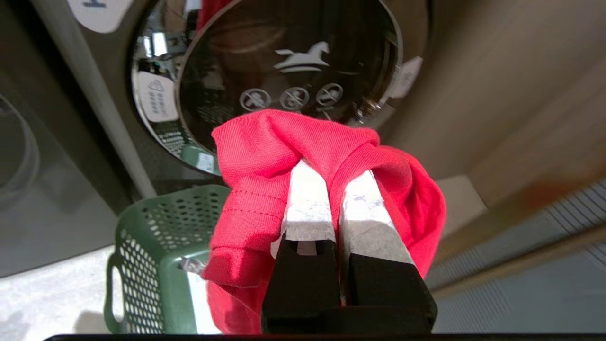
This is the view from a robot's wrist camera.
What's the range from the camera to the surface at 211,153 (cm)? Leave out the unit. 60.1
